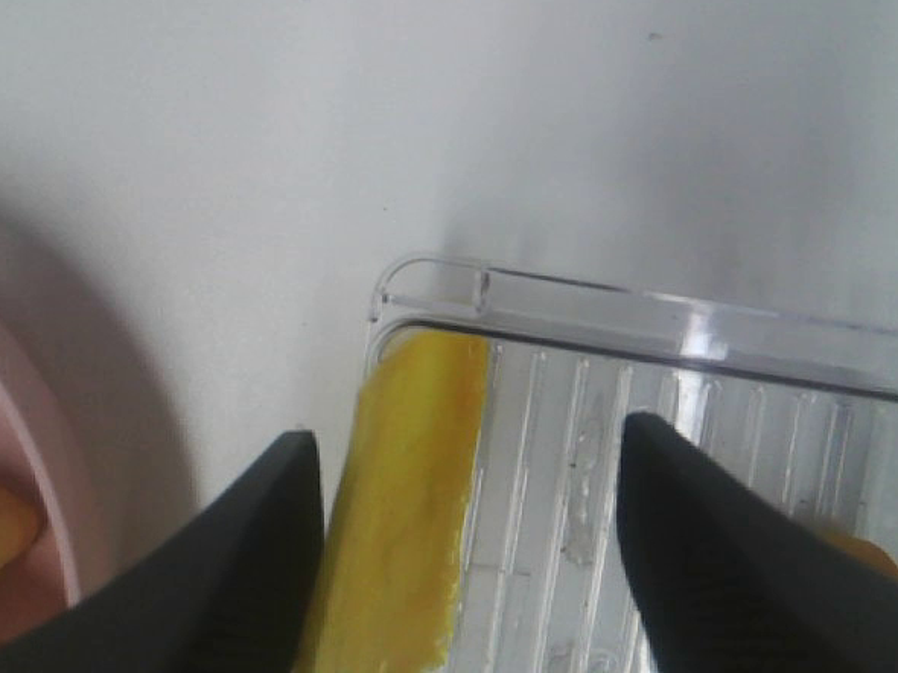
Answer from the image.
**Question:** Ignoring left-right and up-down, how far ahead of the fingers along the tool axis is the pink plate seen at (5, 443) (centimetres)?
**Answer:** 5.7

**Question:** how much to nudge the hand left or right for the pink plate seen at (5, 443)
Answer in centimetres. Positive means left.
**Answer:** 10.6

